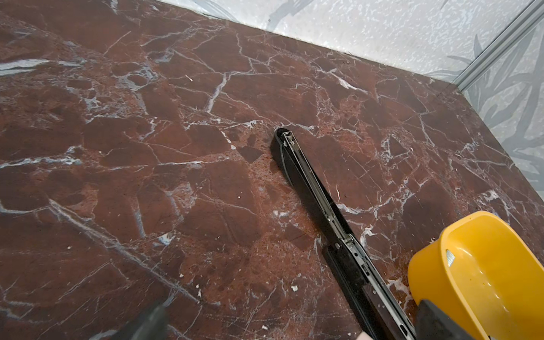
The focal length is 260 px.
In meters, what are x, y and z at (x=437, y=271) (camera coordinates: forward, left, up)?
(0.244, -0.165, -0.095)

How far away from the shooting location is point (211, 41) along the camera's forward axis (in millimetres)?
401

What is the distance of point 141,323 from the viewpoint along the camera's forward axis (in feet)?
0.277

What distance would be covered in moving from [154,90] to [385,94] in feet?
1.391

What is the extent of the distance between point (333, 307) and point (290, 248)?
0.221 ft

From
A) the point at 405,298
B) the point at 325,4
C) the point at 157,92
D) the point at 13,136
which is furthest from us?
the point at 325,4

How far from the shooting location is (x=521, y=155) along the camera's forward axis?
1.977 feet

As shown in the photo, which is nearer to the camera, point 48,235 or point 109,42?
point 48,235

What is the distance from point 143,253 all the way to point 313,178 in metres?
0.176

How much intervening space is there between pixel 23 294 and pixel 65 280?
21 millimetres

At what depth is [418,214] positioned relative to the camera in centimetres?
35.5

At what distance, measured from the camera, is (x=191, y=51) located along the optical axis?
37.4 centimetres

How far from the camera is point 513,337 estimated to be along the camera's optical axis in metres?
0.293

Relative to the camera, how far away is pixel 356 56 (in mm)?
553

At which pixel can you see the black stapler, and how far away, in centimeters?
[345, 255], 25.2 centimeters

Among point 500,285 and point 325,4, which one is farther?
point 325,4

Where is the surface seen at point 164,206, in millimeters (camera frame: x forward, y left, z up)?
(245, 98, -31)

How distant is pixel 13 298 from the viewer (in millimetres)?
181
